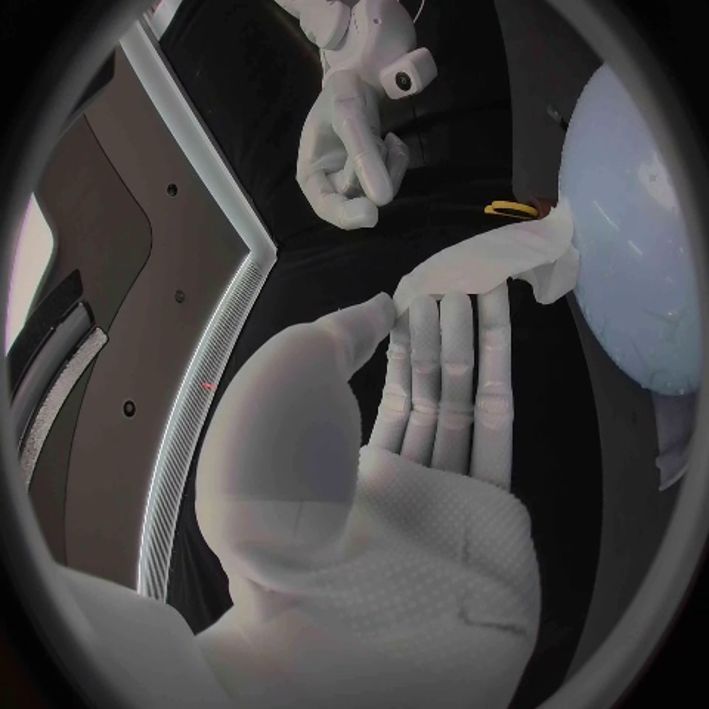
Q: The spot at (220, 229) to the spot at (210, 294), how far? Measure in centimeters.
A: approx. 37.8 centimeters
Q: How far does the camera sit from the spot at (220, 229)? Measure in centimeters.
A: approx. 110.7 centimeters
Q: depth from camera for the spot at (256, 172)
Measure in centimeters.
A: approx. 109.0 centimeters
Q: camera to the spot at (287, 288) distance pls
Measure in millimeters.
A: approx. 1262 millimeters
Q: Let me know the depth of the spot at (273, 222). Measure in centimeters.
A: approx. 141.0 centimeters
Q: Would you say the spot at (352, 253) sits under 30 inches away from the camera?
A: no
